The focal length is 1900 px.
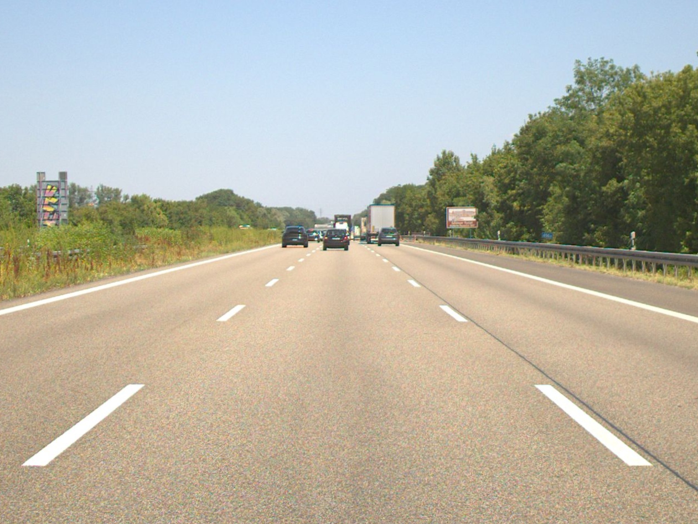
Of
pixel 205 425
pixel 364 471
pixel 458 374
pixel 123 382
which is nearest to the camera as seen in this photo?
pixel 364 471

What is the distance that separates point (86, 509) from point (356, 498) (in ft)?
5.00

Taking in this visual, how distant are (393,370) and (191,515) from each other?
1002 cm

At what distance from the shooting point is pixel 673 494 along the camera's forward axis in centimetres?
1096

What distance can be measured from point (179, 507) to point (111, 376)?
8.89 metres

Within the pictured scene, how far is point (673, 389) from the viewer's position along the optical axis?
18079 millimetres

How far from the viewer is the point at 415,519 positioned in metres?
9.93

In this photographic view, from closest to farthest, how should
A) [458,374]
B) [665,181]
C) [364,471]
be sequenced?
1. [364,471]
2. [458,374]
3. [665,181]

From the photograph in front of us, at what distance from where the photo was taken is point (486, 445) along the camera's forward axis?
1332 centimetres

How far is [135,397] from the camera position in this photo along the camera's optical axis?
16.8 meters

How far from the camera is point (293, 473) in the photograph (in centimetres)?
1182

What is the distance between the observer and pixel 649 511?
1030cm

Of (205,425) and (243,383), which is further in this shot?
(243,383)

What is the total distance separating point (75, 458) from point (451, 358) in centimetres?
998

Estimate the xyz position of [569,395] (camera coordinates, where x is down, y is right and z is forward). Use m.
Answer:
(1.21, 2.01, 17.27)

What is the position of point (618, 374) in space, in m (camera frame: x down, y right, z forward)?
(1.17, 2.80, 19.77)

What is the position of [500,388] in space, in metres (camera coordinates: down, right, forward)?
(1.19, 1.43, 18.01)

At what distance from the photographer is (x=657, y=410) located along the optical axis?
52.3 feet

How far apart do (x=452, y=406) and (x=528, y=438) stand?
258 centimetres

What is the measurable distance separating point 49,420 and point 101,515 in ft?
15.9

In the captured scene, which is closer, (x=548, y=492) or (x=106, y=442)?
(x=548, y=492)

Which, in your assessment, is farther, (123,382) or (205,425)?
(123,382)

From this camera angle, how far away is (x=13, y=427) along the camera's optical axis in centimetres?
1437
